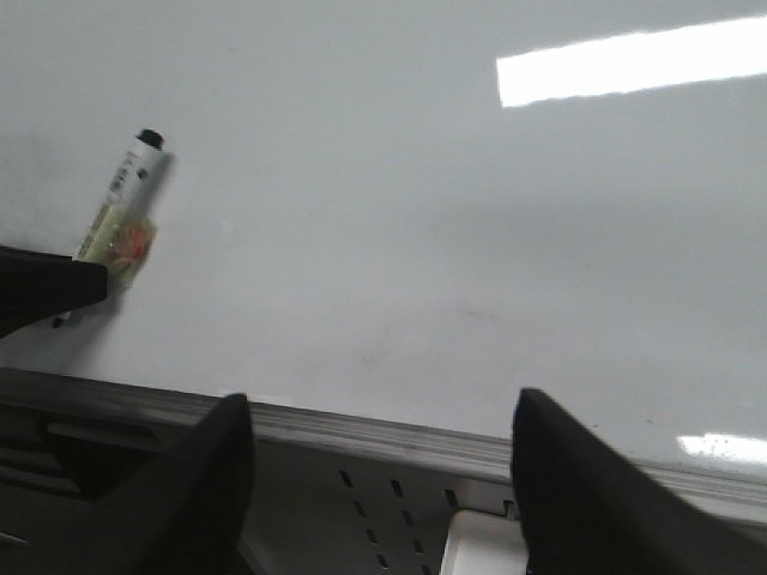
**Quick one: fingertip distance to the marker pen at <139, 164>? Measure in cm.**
30.8

